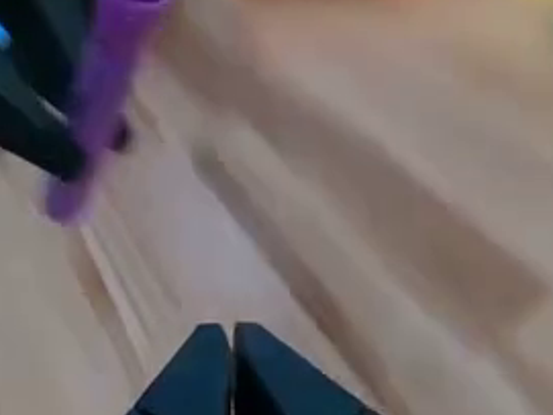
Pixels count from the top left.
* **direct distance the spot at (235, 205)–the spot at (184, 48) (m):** 0.185
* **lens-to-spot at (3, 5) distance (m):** 0.226
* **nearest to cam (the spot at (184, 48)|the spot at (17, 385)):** spot at (17, 385)
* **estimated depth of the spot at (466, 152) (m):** 0.346
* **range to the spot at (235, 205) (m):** 0.392
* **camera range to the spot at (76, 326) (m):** 0.388
